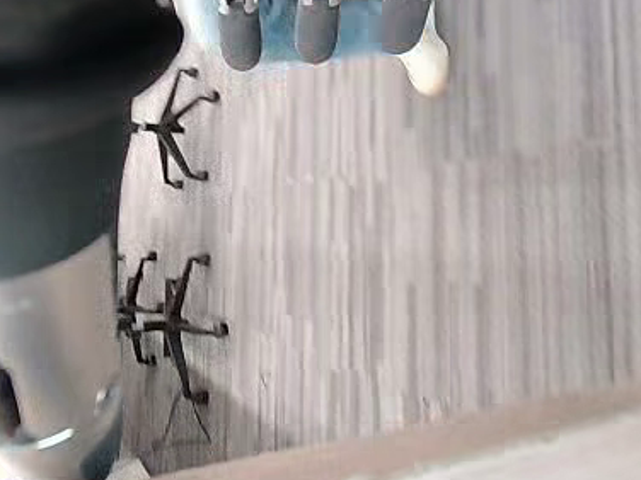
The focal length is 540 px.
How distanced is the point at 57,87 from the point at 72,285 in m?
0.037

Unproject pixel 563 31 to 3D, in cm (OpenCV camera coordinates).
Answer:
(40.8, -36.2, 101.6)

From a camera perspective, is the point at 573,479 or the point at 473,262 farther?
the point at 473,262

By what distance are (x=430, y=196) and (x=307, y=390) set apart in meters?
0.653

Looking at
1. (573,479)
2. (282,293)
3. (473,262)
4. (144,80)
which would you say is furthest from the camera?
(282,293)

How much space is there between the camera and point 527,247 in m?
1.077

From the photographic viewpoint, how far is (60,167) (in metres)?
0.066

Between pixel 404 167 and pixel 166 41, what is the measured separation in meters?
1.251

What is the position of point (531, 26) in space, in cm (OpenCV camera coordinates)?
(37.2, -38.9, 105.5)

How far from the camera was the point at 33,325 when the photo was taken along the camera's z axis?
0.265 ft

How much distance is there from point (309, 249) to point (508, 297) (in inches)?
22.61

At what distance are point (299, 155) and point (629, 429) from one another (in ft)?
4.700

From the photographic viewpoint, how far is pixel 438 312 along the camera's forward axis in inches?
48.36

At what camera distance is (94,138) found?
0.219 feet

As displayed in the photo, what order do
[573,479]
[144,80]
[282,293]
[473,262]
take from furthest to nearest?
[282,293], [473,262], [573,479], [144,80]

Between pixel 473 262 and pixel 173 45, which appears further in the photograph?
pixel 473 262

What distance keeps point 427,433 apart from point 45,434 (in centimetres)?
12.1

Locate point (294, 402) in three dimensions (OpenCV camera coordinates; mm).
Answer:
(-80, 462, 1584)

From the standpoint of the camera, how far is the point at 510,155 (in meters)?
1.097

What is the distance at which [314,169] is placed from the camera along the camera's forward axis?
152.9 cm

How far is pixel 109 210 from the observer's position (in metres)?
0.081

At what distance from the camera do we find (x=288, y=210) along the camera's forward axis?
1609 mm

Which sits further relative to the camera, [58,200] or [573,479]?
[573,479]
